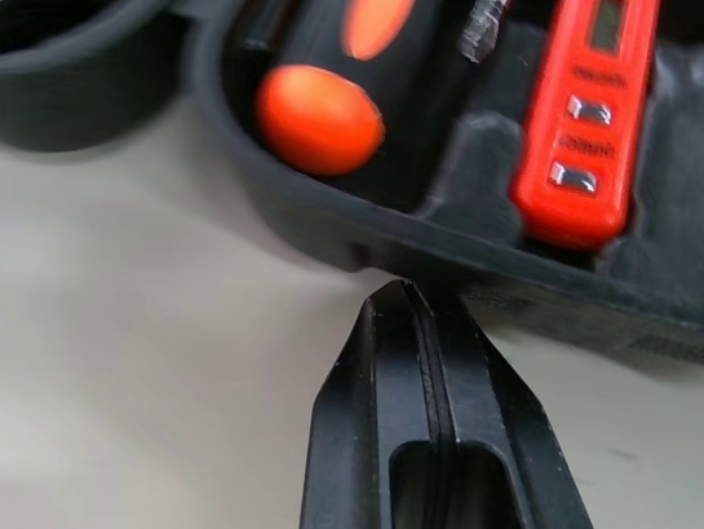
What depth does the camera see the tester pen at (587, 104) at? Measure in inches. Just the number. 3.8
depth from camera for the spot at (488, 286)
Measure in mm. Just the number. 78
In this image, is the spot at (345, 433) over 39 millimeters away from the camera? Yes.
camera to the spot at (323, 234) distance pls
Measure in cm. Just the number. 8.5
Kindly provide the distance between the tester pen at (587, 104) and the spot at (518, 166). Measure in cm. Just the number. 1.9
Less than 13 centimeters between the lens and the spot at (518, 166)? Yes.
